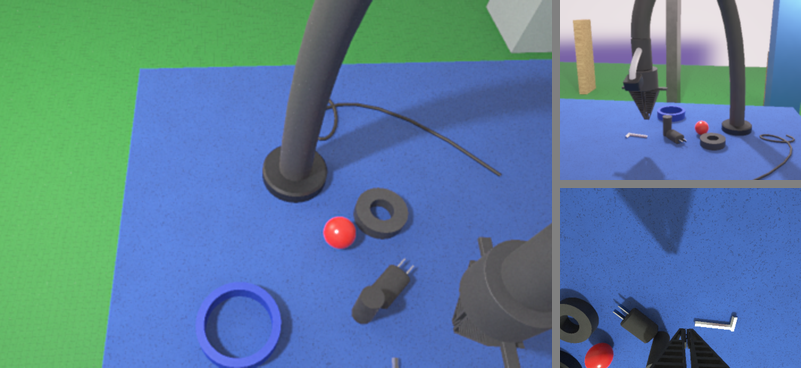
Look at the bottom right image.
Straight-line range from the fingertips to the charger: 3.5 inches.
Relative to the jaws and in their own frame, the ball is 4.8 inches left, 3.3 inches down and 2.0 inches forward.
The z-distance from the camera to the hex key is 8.2 inches.
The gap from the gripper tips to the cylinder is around 3.3 inches.
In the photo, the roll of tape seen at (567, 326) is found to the left of the gripper.
